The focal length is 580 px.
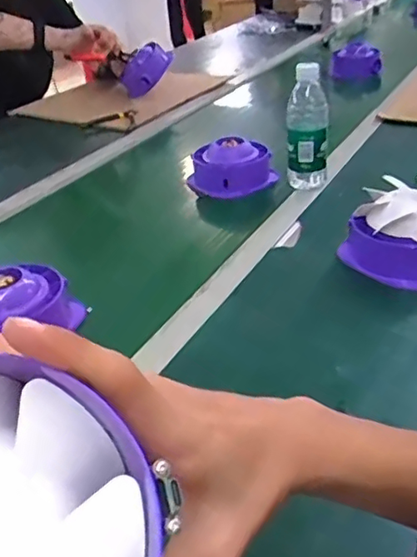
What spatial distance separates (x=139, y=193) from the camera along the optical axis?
61.05 inches

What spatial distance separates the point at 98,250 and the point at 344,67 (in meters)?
0.83

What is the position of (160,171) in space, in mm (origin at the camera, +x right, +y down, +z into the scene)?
(-127, -281, 1511)

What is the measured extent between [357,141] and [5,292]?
31.87 inches

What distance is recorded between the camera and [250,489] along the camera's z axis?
24.9cm

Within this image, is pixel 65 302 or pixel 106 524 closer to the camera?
pixel 106 524

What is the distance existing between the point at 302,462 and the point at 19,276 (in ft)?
1.50

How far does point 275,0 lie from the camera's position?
212.8 centimetres

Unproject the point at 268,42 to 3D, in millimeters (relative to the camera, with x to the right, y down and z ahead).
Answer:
(204, -803, 1953)

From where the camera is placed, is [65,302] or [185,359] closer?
[185,359]

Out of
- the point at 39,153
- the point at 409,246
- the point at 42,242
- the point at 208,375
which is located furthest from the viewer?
the point at 42,242

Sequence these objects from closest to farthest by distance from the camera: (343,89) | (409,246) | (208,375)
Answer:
(208,375), (409,246), (343,89)

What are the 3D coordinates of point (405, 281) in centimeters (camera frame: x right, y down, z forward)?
(22.7, 0.4, 66.3)

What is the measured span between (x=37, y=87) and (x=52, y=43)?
0.13m

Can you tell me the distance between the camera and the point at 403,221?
0.65 meters

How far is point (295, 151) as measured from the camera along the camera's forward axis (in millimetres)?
866

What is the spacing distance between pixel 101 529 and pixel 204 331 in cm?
40.6

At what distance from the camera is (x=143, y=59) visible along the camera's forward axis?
1.32 meters

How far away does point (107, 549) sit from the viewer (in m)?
0.19

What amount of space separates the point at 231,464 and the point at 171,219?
1448 millimetres

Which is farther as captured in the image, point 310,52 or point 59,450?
point 310,52

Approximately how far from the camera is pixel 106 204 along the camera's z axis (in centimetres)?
154.7

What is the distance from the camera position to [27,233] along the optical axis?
156.4 cm
